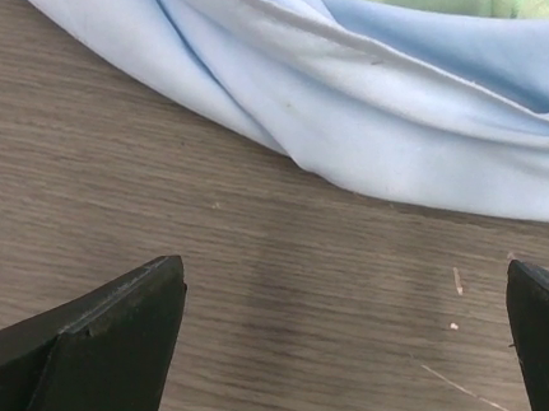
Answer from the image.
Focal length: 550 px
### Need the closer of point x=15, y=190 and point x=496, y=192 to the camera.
Point x=496, y=192

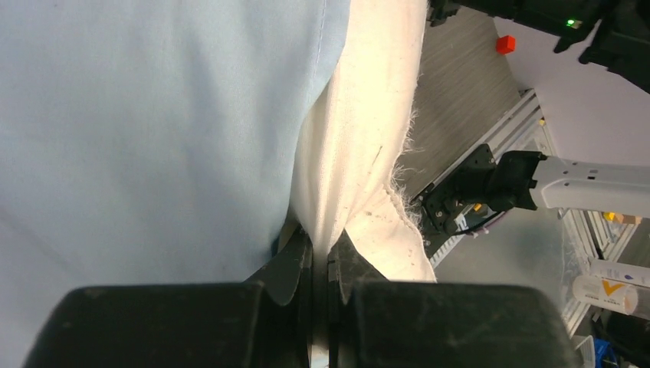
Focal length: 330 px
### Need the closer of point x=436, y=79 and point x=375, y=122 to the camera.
Point x=375, y=122

